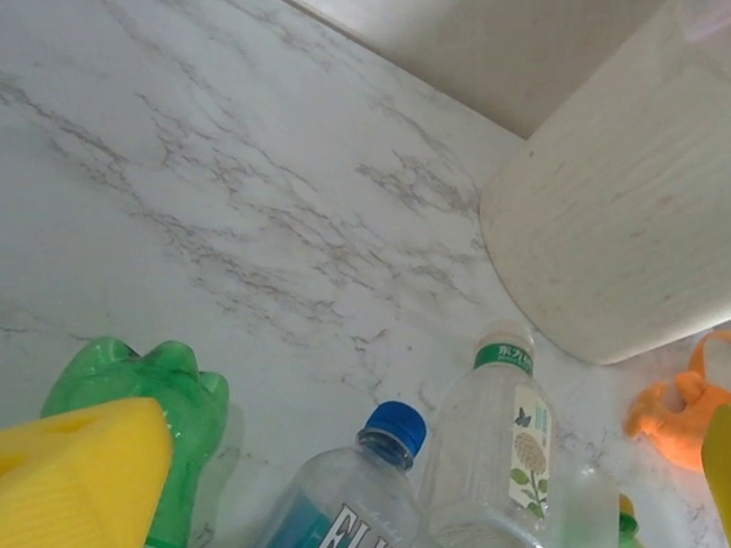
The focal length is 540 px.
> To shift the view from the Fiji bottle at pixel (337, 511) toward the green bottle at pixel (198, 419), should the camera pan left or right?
left
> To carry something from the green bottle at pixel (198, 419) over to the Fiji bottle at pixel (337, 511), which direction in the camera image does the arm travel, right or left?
right
